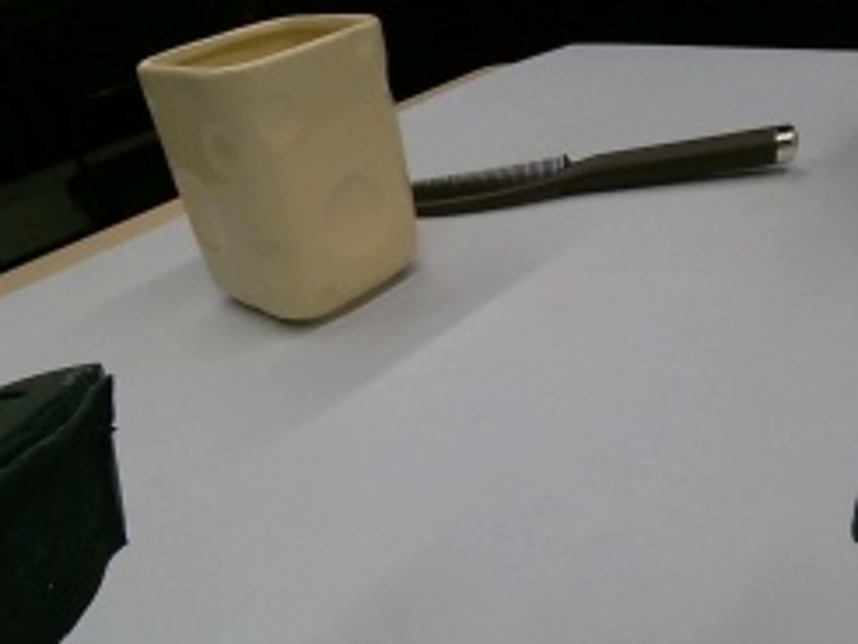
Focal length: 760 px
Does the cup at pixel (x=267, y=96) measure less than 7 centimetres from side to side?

No

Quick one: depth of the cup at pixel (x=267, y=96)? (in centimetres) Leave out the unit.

27.7

